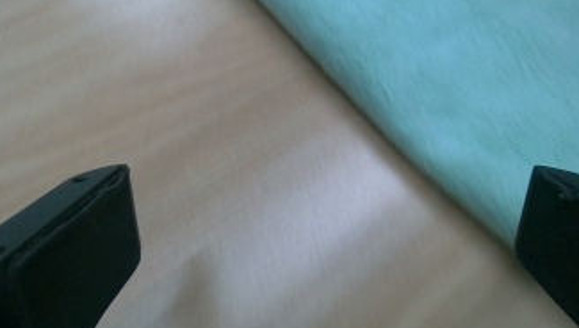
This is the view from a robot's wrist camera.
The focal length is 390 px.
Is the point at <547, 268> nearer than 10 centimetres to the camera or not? Yes
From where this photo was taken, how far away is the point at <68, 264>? 6 centimetres
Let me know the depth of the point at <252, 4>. 18 centimetres
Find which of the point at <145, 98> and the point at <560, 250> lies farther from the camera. The point at <145, 98>
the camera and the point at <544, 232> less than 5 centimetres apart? No
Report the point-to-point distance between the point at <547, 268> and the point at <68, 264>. 9 centimetres
